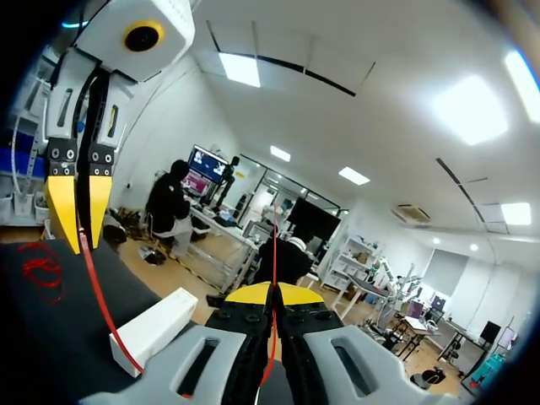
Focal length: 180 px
| range to the spot at (404,111) | 1.23 m. |
| range to the spot at (342,90) | 1.50 m. |
| range to the spot at (390,220) | 4.40 m. |
| range to the spot at (177,330) | 0.32 m. |
